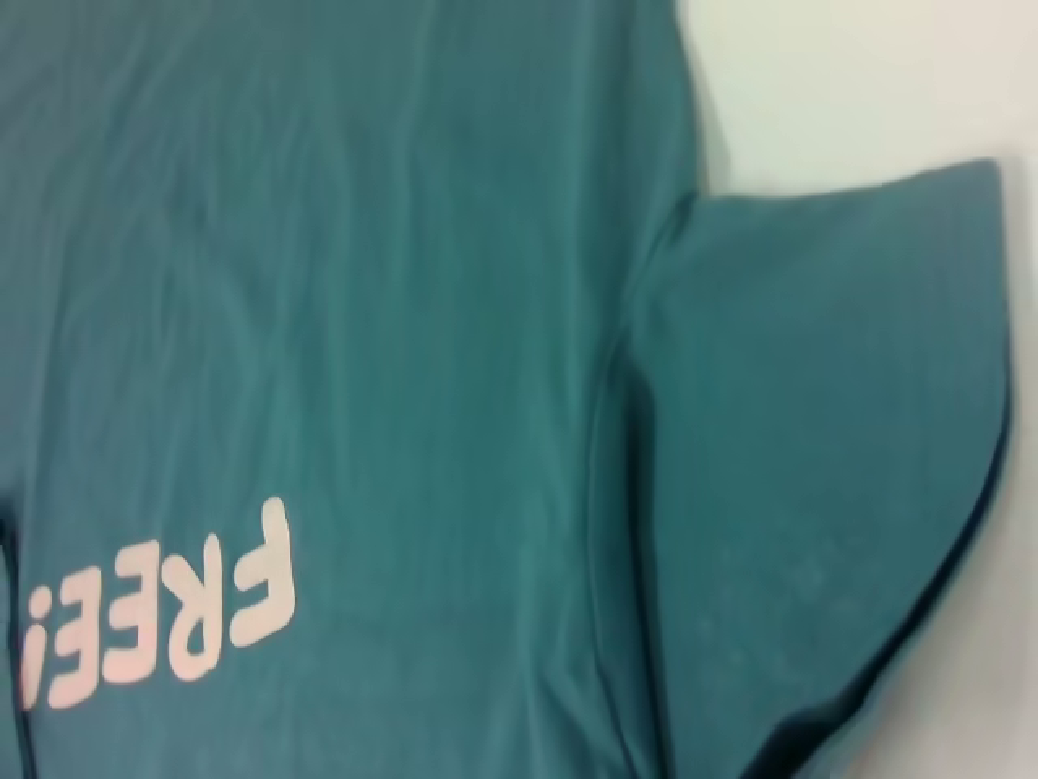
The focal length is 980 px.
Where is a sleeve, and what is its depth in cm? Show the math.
Position in the image: (816, 341)
Endpoints: (801, 199), (856, 713)
Span in pixels = sqrt((856 - 801)**2 + (713 - 199)**2) = 517 px
Actual span ~ 12.8 cm
Distance = focal length * actual span / span in pixels = 980 * 12.8 / 517 = 24.3 cm
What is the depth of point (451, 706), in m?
0.285
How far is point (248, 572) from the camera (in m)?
0.356
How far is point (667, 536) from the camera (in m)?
0.257
